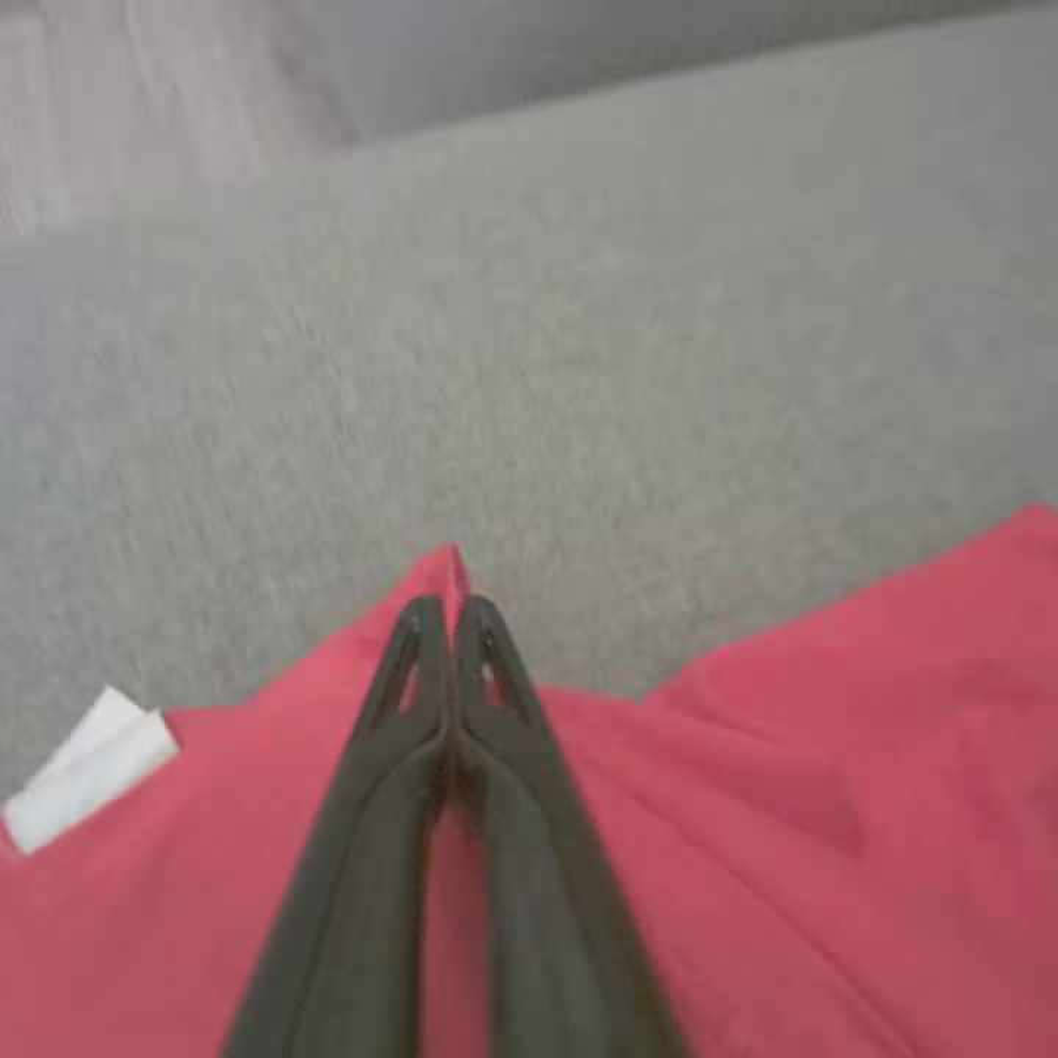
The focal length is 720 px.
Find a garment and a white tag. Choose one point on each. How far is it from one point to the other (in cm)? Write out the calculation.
Garment: pixel (829, 825), depth ≈ 13.6 cm
White tag: pixel (88, 767), depth ≈ 15.0 cm
Difference in the image plane ≈ 14.9 cm
Depth difference = 15.0 − 13.6 = 1.4 cm
Straight-line distance = √(difference in the image plane² + depth difference²) = √(14.9² + 1.4²) = 15.0 cm
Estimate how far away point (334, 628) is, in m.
0.163
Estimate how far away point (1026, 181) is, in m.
0.218
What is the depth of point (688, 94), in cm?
23.9
